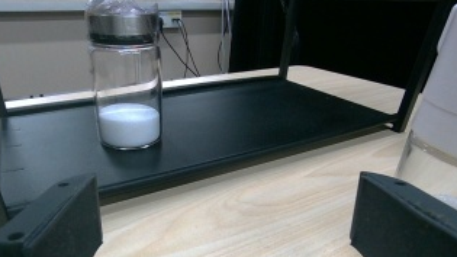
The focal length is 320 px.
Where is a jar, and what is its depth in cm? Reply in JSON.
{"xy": [124, 29], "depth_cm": 22.4}
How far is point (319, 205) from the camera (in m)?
0.224
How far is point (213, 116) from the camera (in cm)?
34.9
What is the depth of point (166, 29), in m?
1.620
